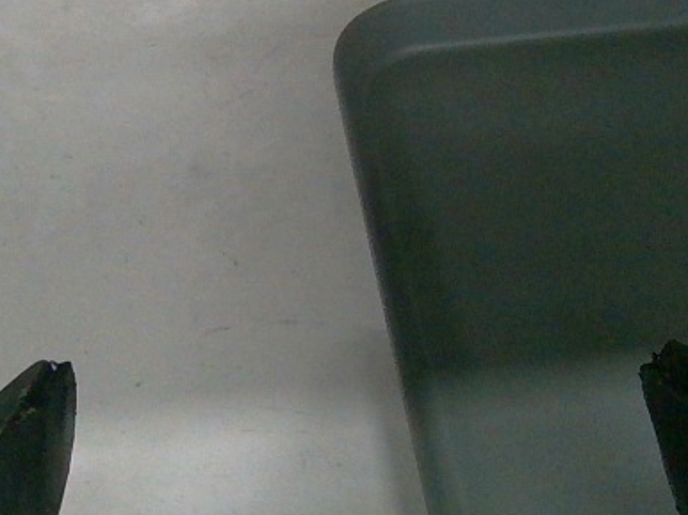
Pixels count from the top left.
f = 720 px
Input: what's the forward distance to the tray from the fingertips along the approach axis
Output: I'd say 104 mm.
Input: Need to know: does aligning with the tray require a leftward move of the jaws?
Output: Nope.
